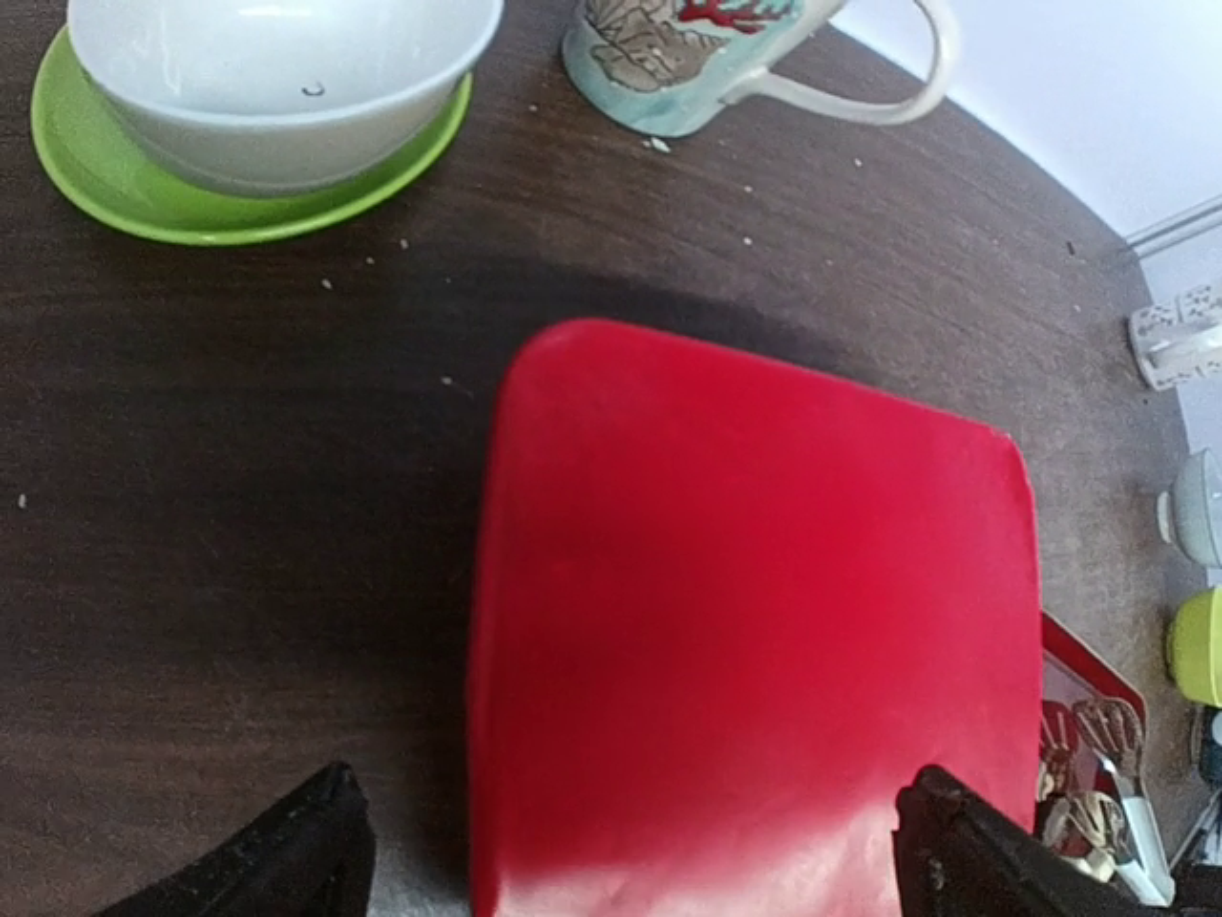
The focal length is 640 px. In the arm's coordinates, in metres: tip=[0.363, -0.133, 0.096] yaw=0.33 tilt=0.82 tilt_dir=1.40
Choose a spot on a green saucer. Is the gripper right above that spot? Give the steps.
Green saucer: at (218, 218)
Going straight down, the gripper lands at: (576, 783)
Gap right in the picture ≈ -0.097 m
Gap up in the picture ≈ 0.135 m
Picture right, in the arm's axes = (cos(yaw), sin(yaw)) = (cos(0.33), sin(0.33)) = (0.946, 0.324)
Picture up, in the arm's axes = (-sin(yaw), cos(yaw)) = (-0.324, 0.946)
Move = gap right × picture right + gap up × picture up = -0.097 × (0.946, 0.324) + 0.135 × (-0.324, 0.946) = (-0.136, 0.096) m
Target = tip + move = (0.363, -0.133) + (-0.136, 0.096) = (0.227, -0.037) m
Distance to move = √((-0.136)² + 0.096²) = 0.166 m
Lined up (within 0.02 m)? 0.166 ≥ 0.02, so no
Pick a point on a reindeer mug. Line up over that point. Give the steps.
Reindeer mug: at (659, 65)
Going straight down, the gripper lands at: (576, 783)
Gap right in the picture ≈ 0.032 m
Gap up in the picture ≈ 0.226 m
Picture right, in the arm's axes = (cos(yaw), sin(yaw)) = (cos(0.33), sin(0.33)) = (0.946, 0.324)
Picture up, in the arm's axes = (-sin(yaw), cos(yaw)) = (-0.324, 0.946)
Move = gap right × picture right + gap up × picture up = 0.032 × (0.946, 0.324) + 0.226 × (-0.324, 0.946) = (-0.043, 0.224) m
Target = tip + move = (0.363, -0.133) + (-0.043, 0.224) = (0.320, 0.091) m
Distance to move = √((-0.043)² + 0.224²) = 0.228 m
Lined up already (within 0.02 m)? 0.228 ≥ 0.02, so no
